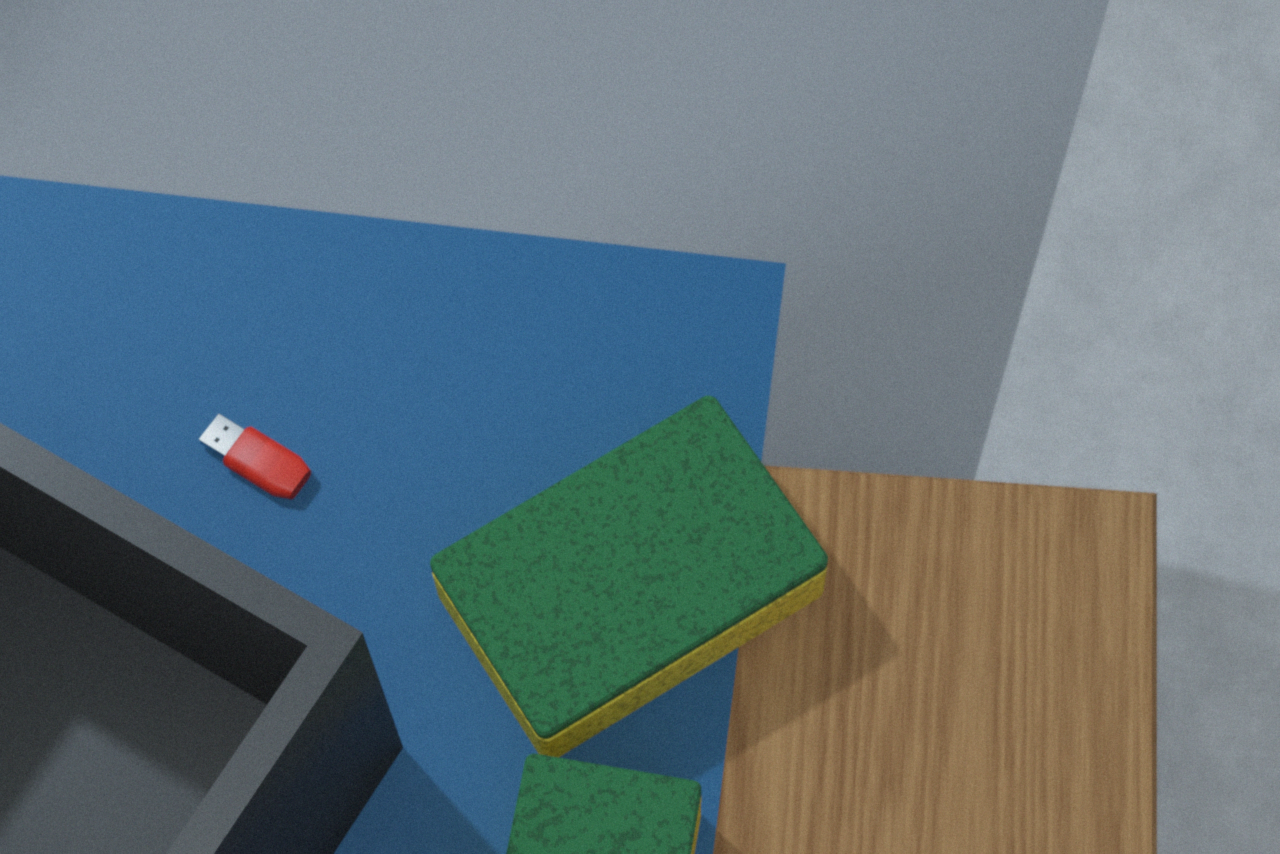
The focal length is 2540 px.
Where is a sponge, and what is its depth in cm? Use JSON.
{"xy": [629, 576], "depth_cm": 84.4}
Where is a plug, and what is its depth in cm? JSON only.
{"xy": [257, 458], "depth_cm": 89.0}
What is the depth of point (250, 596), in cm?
75.0
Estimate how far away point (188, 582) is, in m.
0.761
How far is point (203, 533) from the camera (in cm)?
88.7
